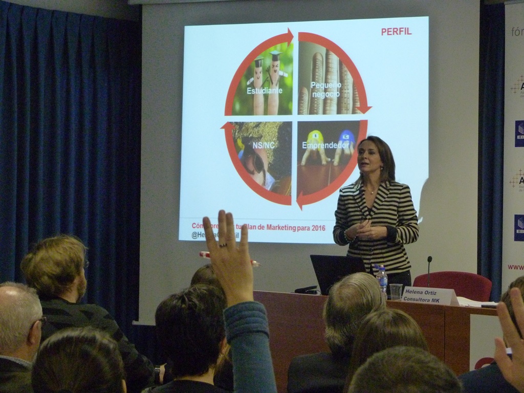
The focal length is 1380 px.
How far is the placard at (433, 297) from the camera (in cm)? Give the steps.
Edge pixels: (402, 293), (457, 298)
True span ≈ 27.9 cm
Span in the image = √((457 − 402)² + (298 − 293)²) = 55 px
Depth = focal length × true span ÷ span in the image = 1380 × 27.9 ÷ 55 = 700.0 cm
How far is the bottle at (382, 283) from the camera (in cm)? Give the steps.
Edge pixels: (378, 266), (387, 299)
True span ≈ 17.9 cm
Span in the image = √((387 − 378)² + (299 − 266)²) = 34 px
Depth = focal length × true span ÷ span in the image = 1380 × 17.9 ÷ 34 = 726.5 cm
